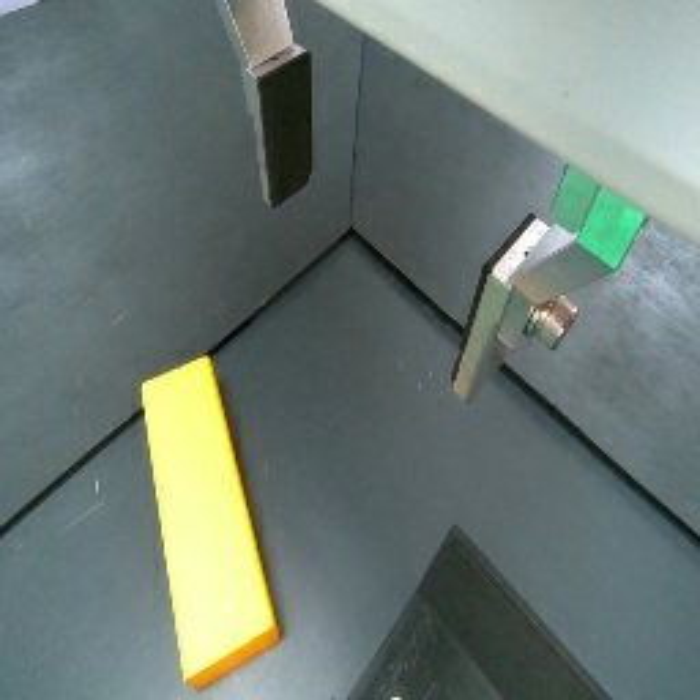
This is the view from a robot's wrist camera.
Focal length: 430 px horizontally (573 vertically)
| point-to-point distance the surface at (x=25, y=458)–the surface at (x=266, y=332) (millimetres) | 178 |
| point-to-point distance the surface at (x=255, y=518)–the surface at (x=359, y=449) (millimetres) | 81 |
| less depth (the surface at (x=247, y=296) vs the surface at (x=255, y=518)) | surface at (x=255, y=518) |
| the surface at (x=600, y=291) camera depth (millimetres) | 304 |
| camera range to the surface at (x=359, y=449) (millimetres) | 311 |
| the surface at (x=356, y=69) ↔ the surface at (x=600, y=291) distance (millimetres) | 256 |
| sensor-to-surface at (x=356, y=69) distance (millimetres) | 399 |
| the surface at (x=25, y=458) depth (from camera) (millimetres) | 280 |
